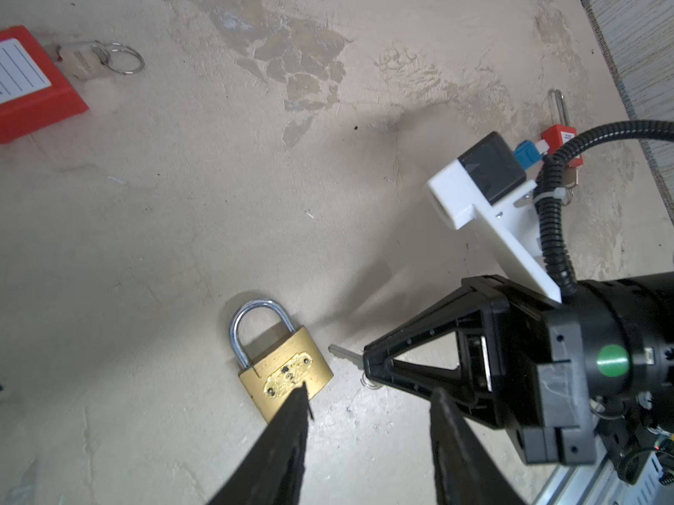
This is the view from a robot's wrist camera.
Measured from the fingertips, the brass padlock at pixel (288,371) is 103 millimetres away.
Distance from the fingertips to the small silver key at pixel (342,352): 114 millimetres.
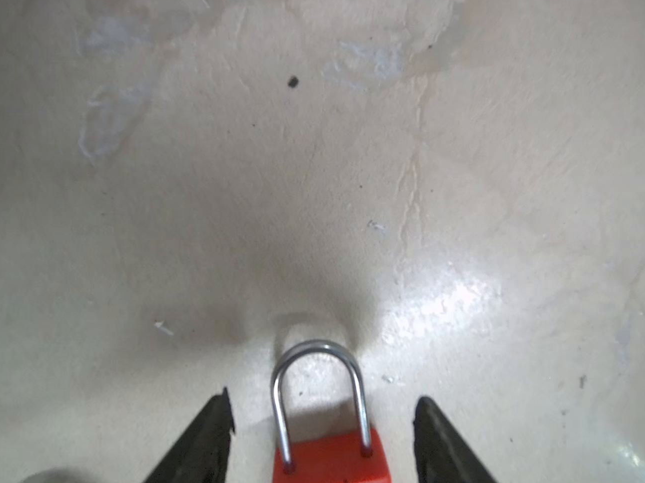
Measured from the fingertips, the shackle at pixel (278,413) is 28 millimetres away.
